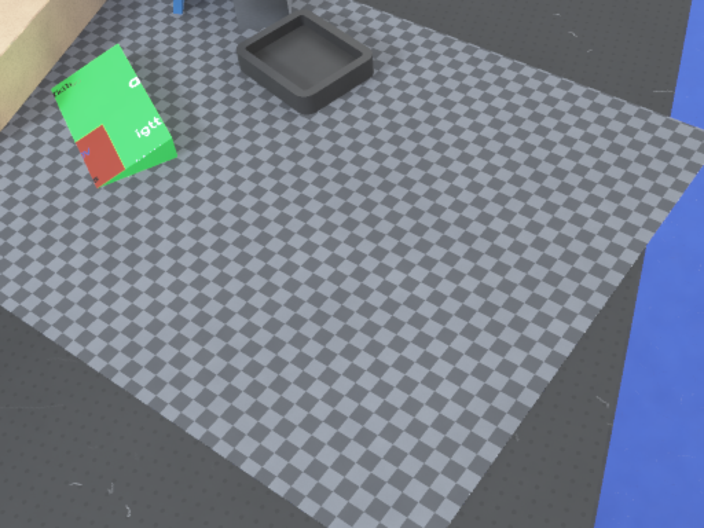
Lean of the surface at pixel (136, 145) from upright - 73 deg
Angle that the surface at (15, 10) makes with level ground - 0 deg
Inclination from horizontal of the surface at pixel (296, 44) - 0 deg
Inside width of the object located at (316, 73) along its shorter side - 0.055 metres
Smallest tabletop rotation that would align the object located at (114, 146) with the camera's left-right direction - 63 deg
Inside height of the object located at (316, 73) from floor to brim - 0.009 metres
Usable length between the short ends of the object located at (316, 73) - 0.070 metres
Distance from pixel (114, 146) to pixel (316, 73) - 0.151 metres
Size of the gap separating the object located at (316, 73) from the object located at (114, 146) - 0.072 metres
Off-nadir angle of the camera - 40 deg
